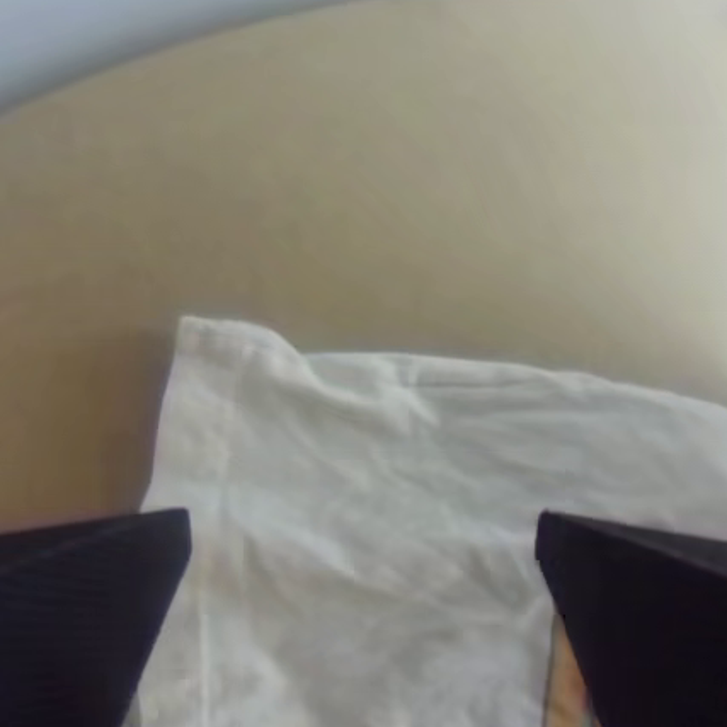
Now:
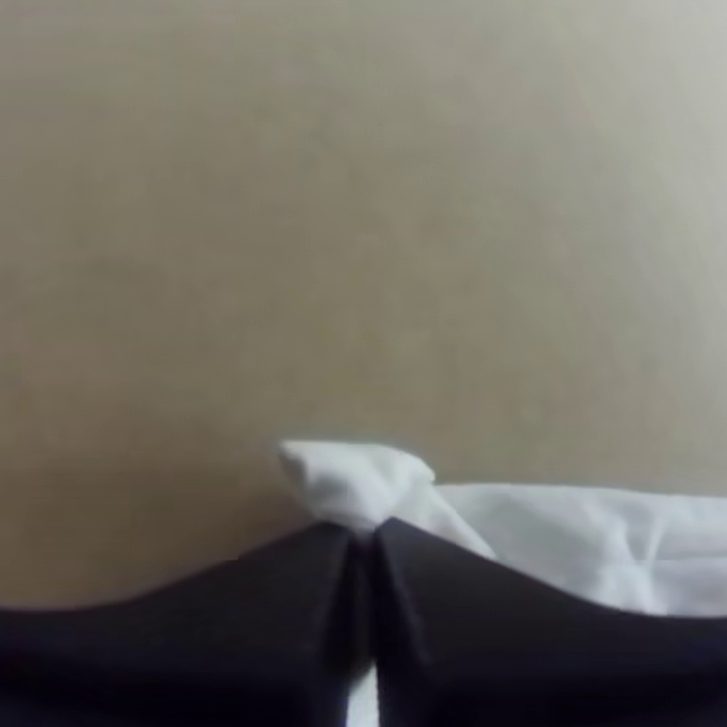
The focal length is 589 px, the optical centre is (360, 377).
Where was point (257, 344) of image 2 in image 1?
[204, 287]
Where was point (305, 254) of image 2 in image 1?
[228, 245]
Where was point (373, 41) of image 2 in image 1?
[266, 134]
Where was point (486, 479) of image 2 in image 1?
[323, 345]
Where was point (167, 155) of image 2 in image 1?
[160, 203]
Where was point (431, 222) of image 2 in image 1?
[293, 224]
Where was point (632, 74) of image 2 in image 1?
[431, 125]
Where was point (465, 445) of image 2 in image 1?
[311, 329]
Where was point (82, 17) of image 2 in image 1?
[109, 132]
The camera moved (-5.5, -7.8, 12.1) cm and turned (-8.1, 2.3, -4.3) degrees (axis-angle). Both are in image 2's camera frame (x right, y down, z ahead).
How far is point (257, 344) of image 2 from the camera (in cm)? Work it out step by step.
Same point in image 1: (204, 287)
Lens distortion: small
Without the rotation = (204, 287) rotated by (8.1, -2.3, 4.3) degrees = (183, 185)
Disparity in y = 185 - 344 = -159 px
Pixels from centre = 185 - 377 = -192 px
Depth = (focal length * move down - pixels from centre * move ahead) / disparity = (589 * (-7.8) - (-192) * 12.1) / (-159) = (-4594.2 - (-2323.2)) / (-159) = -2271 / (-159) = 14.3 cm
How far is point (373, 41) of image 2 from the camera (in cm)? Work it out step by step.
Same point in image 1: (266, 134)
Lens distortion: too large to triangulate
Depth ≈ 15.6 cm
